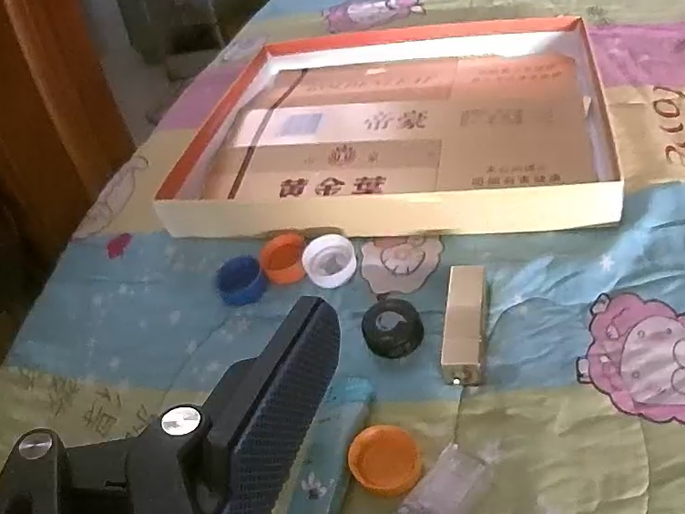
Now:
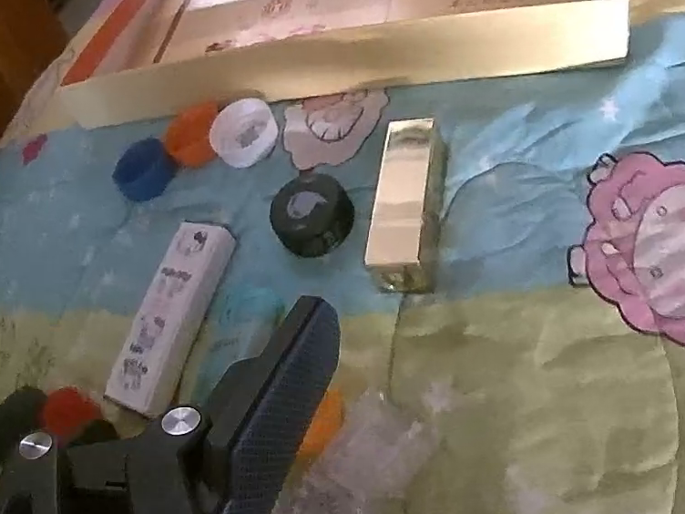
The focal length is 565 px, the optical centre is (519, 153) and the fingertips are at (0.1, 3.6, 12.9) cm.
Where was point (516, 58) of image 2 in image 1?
[538, 220]
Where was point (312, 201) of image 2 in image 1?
[396, 320]
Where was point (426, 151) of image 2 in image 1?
[478, 289]
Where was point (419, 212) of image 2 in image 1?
[477, 332]
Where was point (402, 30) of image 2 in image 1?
[453, 198]
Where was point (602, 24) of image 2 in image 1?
[603, 198]
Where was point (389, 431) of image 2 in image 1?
[462, 472]
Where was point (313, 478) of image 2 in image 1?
[410, 502]
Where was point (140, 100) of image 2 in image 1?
[232, 223]
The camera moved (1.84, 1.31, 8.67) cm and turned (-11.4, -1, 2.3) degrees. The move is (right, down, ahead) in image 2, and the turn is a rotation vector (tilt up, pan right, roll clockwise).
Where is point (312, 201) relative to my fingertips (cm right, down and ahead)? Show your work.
Match in image 1: (396, 320)
Lens distortion: small
Without the rotation = (396, 320) rotated by (11.4, 1, -2.3) degrees = (415, 207)
Parallax in x = 415 − 312 = 103 px
Pixels from centre = 415 − 519 = -104 px
Depth = (focal length × move right − pixels from centre × move ahead) ÷ parallax = (565 × 1.84 − (-104) × 8.67) ÷ 103 = (1039.6 − (-901.68)) ÷ 103 = 1941.28 ÷ 103 = 18.8 cm
Right of the camera ≈ -7.2 cm
Down from the camera ≈ 1.7 cm
From the fingertips = (right, down, depth) − fingertips = (-7.2, 1.7, 18.8) − (0.1, 3.6, 12.9) = (-7.3, -1.9, 5.9) cm
Between the fingers? no
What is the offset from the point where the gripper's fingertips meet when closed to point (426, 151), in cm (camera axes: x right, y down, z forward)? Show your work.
Match in image 1: (478, 289)
Lens distortion: small
Without the rotation = (478, 289) rotated by (11.4, 1, -2.3) degrees = (492, 175)
Parallax in x = 492 − 426 = 66 px
Pixels from centre = 492 − 519 = -27 px
Depth = (focal length × move right − pixels from centre × move ahead) ÷ parallax = (565 × 1.84 − (-27) × 8.67) ÷ 66 = (1039.6 − (-234.09)) ÷ 66 = 1273.69 ÷ 66 = 19.3 cm
Right of the camera = (x − centre x) × depth ÷ focal length = (426 − 519) × 19.3 ÷ 565 = -3.2 cm
Down from the camera = (y − centre y) × depth ÷ focal length = (151 − 153) × 19.3 ÷ 565 = -0.1 cm
From the fingertips = (right, down, depth) − fingertips = (-3.2, -0.1, 19.3) − (0.1, 3.6, 12.9) = (-3.3, -3.7, 6.4) cm
Between the fingers? no
